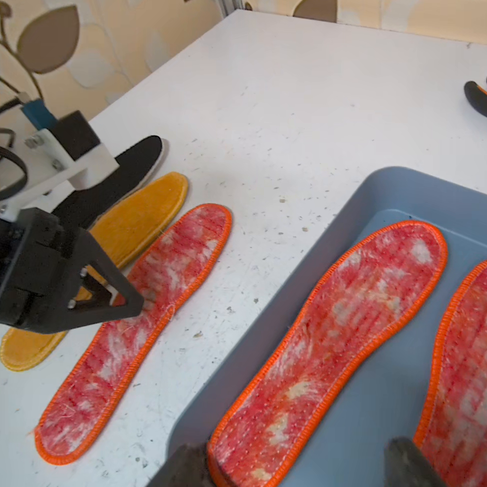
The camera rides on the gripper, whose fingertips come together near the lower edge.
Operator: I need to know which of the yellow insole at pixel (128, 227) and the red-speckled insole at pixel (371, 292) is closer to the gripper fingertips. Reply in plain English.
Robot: The red-speckled insole — that one's closer.
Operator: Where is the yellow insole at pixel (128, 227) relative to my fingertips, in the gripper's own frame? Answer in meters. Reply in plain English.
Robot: The fingertips will meet the yellow insole at pixel (128, 227) after a gripper-frame move of 0.173 m left, 0.032 m down and 0.278 m forward.
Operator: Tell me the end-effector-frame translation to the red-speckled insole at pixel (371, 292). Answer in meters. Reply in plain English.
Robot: In the end effector's own frame, reaching the red-speckled insole at pixel (371, 292) takes a move of 0.063 m right, 0.039 m down and 0.161 m forward.
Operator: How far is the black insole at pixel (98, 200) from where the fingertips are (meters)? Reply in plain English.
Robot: Around 0.404 m to the black insole at pixel (98, 200).
